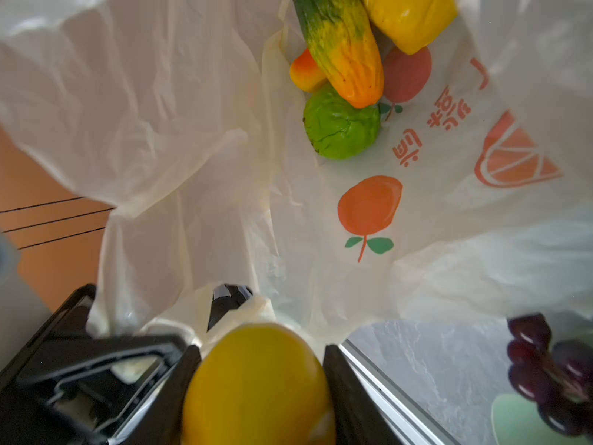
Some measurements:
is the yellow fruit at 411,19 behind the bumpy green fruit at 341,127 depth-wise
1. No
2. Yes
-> 1
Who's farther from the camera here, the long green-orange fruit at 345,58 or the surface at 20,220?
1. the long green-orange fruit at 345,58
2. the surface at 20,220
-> 2
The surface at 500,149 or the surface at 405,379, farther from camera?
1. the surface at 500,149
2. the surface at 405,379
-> 2
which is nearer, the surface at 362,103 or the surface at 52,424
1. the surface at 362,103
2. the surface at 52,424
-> 2
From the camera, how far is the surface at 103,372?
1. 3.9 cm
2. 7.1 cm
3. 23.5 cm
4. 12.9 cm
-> 4
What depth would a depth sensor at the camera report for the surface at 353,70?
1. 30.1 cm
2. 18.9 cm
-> 2
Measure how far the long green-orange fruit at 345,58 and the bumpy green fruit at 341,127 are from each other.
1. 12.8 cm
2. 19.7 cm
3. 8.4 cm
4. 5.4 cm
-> 4
